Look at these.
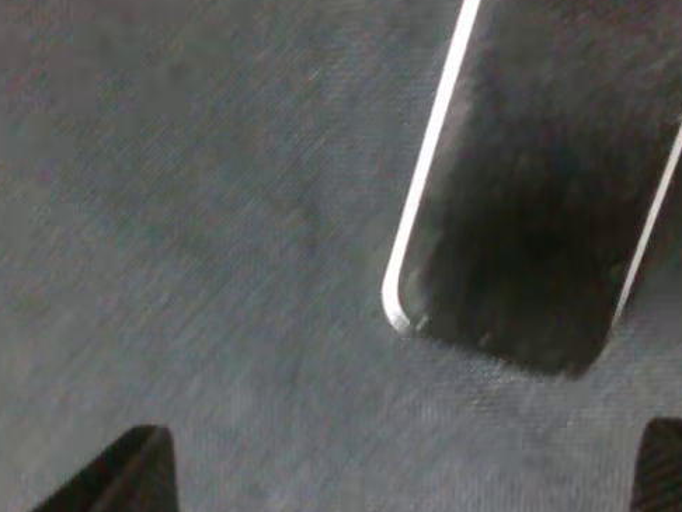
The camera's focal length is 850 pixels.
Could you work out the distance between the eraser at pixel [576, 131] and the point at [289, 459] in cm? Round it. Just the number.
13
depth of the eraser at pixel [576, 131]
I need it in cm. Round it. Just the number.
21
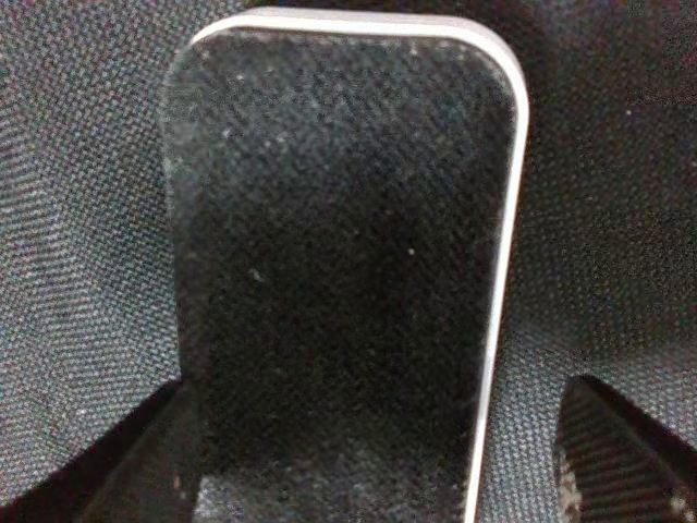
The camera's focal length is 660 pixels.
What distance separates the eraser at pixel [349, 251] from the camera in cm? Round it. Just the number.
12
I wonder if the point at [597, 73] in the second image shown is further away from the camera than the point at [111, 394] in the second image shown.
no
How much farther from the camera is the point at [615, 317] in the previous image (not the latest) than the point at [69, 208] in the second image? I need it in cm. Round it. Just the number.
7
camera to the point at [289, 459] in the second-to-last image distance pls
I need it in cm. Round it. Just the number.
26
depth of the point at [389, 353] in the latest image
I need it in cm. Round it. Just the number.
13
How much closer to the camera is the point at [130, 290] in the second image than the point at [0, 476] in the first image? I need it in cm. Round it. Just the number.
13
